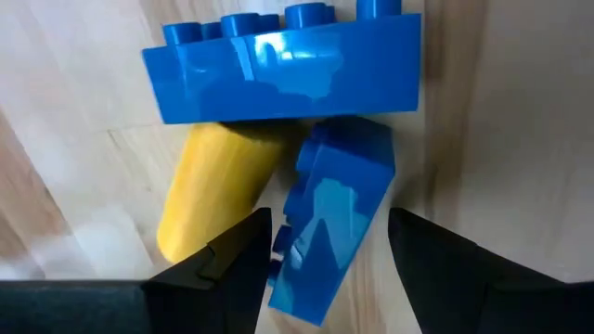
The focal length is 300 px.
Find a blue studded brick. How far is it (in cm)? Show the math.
Location: (289, 64)
Opposite edges: (146, 69), (420, 53)
Span in pixels = √((420 − 146)² + (69 − 53)²) = 274 px
Physical span ≈ 6.1 cm
Distance = focal length × physical span ÷ span in pixels = 300 × 6.1 ÷ 274 = 6.7 cm
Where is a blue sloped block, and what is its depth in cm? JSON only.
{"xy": [334, 231], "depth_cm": 8.3}
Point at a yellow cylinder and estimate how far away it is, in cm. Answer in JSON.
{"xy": [213, 186], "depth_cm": 8.5}
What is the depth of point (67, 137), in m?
0.121
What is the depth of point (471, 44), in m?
0.080
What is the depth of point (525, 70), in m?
0.080
